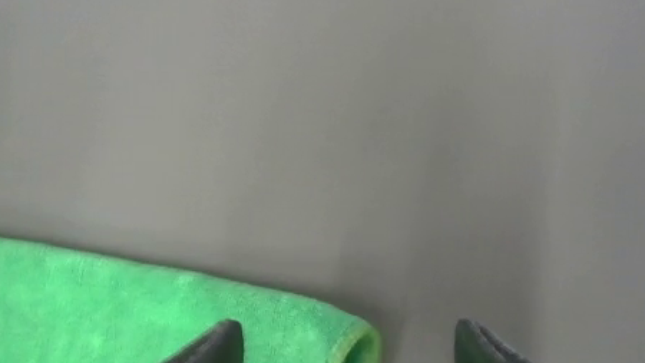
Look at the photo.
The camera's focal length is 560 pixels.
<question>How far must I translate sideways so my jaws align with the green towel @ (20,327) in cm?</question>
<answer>left 14.0</answer>
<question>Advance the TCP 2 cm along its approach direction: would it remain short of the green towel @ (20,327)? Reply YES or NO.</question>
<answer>YES.</answer>
